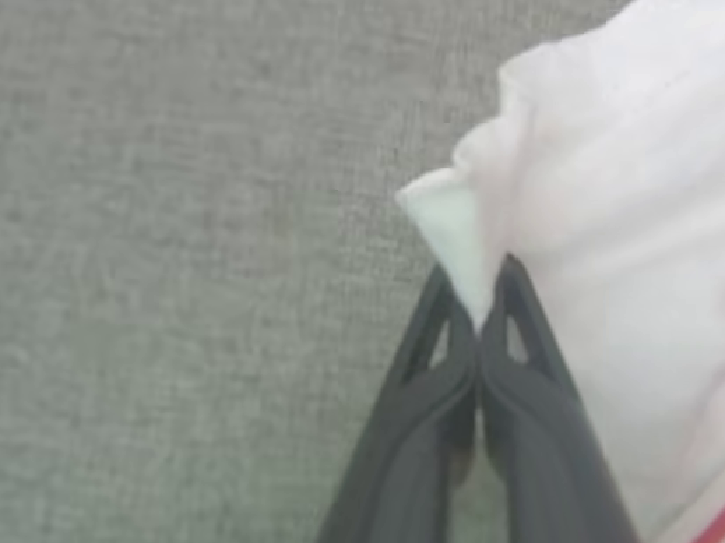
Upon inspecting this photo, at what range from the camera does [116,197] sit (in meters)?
0.141

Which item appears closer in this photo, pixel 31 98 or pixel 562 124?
pixel 562 124

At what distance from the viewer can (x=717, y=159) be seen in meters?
0.118

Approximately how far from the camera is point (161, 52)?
14.4 cm

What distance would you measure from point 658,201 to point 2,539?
0.433 ft

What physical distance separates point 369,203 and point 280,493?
55mm

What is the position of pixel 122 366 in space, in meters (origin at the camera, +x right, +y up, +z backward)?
(-0.042, -0.017, -0.136)

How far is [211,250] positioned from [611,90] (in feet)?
0.267

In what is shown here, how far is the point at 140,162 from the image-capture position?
0.141 metres

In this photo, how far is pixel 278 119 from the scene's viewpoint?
0.453 feet

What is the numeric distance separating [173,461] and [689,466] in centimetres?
9.2

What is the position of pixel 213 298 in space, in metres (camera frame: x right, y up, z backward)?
(-0.027, -0.005, -0.135)

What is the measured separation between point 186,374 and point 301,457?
2.6cm

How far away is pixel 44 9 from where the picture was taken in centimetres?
15.0

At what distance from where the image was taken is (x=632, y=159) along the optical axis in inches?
4.73

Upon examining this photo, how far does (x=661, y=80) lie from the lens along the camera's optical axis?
12.3 cm

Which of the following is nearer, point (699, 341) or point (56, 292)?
point (699, 341)

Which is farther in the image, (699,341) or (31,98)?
(31,98)

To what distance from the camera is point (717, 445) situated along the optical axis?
0.376 feet

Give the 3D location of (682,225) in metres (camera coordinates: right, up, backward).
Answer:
(0.058, 0.008, -0.118)

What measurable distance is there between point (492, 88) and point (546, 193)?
0.084 ft
